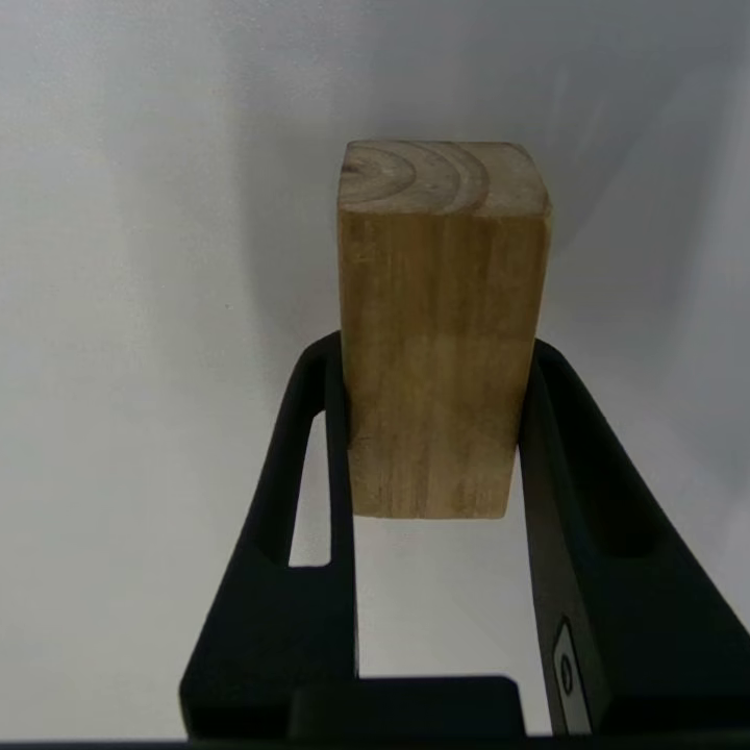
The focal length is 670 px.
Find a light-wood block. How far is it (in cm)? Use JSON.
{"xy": [440, 314], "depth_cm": 9.5}
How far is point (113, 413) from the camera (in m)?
0.154
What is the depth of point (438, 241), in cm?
8.9
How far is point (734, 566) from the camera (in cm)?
17.9
